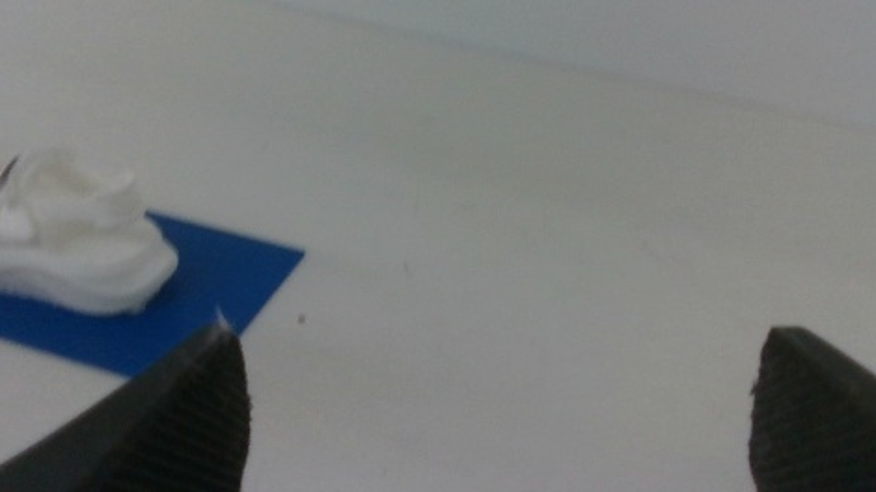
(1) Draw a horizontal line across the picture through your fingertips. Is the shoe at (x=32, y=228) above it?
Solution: yes
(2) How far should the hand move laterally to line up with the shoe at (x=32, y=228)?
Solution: left by 18.0 centimeters
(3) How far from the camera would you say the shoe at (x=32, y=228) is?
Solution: 34.1 centimeters
